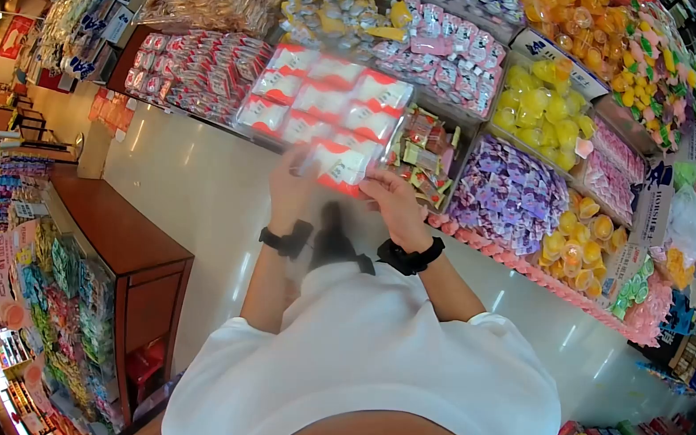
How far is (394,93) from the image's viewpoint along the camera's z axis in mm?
526

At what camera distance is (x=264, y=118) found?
22.80 inches

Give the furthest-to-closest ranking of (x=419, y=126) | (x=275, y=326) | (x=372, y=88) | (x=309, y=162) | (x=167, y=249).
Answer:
(x=167, y=249), (x=419, y=126), (x=372, y=88), (x=309, y=162), (x=275, y=326)

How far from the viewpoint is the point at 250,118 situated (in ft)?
1.918

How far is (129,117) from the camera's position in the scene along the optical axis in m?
1.668

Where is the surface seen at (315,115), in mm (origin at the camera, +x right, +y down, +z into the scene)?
(-71, -222, 565)

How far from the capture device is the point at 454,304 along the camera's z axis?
0.399 m

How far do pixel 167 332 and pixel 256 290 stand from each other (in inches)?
76.08

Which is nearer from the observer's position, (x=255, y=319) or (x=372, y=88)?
(x=255, y=319)

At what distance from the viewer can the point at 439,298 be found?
0.406 m

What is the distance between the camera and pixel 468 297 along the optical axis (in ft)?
1.318

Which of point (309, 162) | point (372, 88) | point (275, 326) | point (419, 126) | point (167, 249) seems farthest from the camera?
point (167, 249)

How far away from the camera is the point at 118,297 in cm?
102.3

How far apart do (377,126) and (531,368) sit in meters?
0.510

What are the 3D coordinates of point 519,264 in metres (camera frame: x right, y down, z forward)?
(0.439, 0.118, 0.588)

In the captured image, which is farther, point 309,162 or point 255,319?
point 309,162

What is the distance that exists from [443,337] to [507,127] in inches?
20.35

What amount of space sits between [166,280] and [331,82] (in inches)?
64.75

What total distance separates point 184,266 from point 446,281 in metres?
1.715

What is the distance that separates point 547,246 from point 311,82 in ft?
2.352

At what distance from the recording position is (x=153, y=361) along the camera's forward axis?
1.662 m

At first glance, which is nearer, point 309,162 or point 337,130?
point 309,162

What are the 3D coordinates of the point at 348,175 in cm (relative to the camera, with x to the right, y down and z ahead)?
(0.1, -7.0, 45.4)
